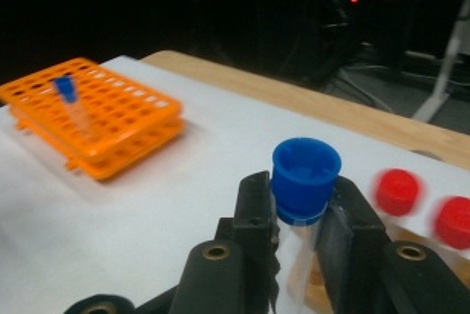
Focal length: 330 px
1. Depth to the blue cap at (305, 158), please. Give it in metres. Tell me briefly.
Relative to the camera, the blue cap at (305, 158) sits at a depth of 0.085 metres.
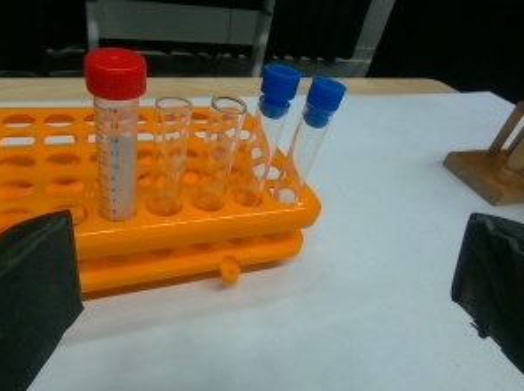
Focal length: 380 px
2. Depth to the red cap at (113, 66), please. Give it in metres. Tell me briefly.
Relative to the camera, the red cap at (113, 66) sits at a depth of 0.129 metres.
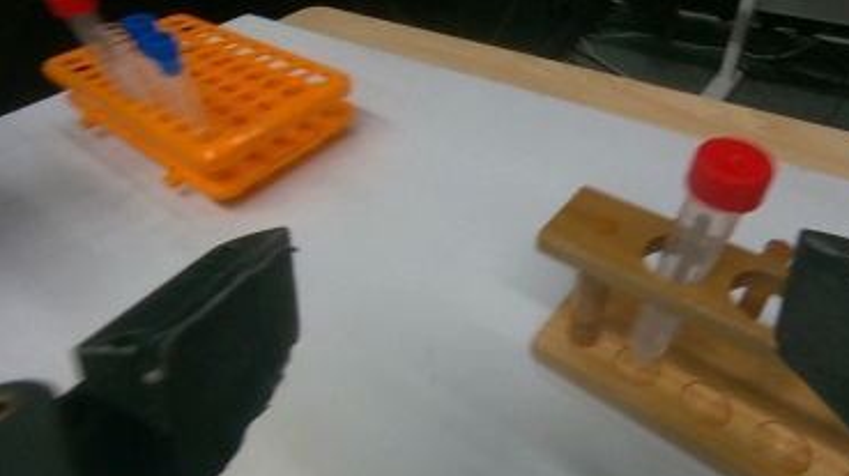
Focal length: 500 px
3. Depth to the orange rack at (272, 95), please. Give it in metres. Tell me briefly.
Relative to the camera, the orange rack at (272, 95) sits at a depth of 0.346 metres.
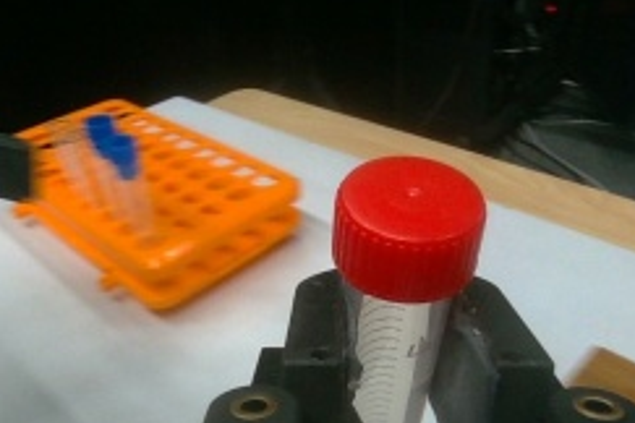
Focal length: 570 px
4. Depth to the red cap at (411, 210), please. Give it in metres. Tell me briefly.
Relative to the camera, the red cap at (411, 210) sits at a depth of 0.071 metres.
